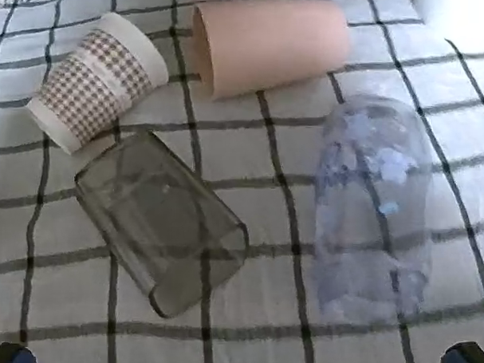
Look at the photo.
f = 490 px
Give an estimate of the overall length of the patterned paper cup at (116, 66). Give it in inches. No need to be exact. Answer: 4
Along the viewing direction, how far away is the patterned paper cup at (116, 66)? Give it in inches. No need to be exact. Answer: 13
